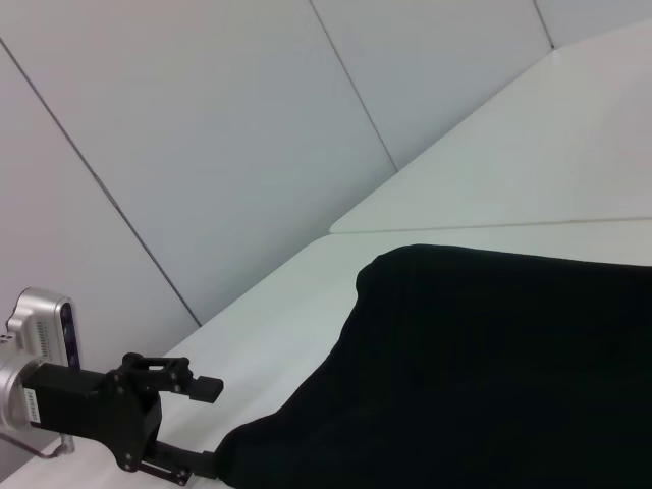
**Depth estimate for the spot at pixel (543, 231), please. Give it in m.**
0.538 m

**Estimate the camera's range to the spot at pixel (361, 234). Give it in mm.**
791 mm

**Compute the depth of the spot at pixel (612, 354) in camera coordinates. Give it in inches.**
14.1 in

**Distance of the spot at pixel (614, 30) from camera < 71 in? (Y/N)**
Y

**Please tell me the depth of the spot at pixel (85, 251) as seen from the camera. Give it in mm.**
776 mm

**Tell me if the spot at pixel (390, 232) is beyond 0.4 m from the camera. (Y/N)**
Y

